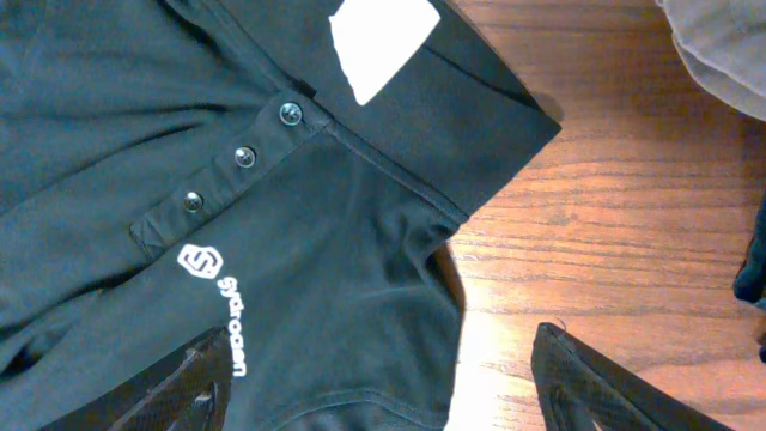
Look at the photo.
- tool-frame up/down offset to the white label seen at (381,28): up by 8 centimeters
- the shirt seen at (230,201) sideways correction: left by 9 centimeters
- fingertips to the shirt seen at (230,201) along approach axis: 13 centimeters
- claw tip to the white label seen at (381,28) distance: 17 centimeters
